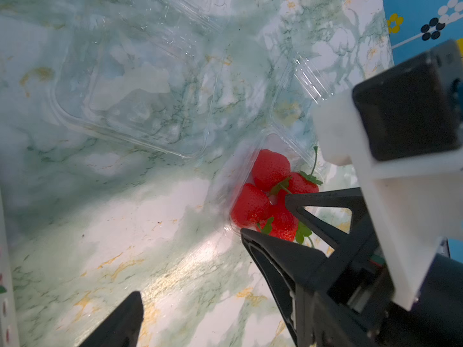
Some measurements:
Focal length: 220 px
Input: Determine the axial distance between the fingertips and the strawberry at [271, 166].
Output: about 13.3 cm
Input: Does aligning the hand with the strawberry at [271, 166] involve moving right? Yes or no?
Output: yes
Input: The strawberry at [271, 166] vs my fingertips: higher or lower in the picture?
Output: higher
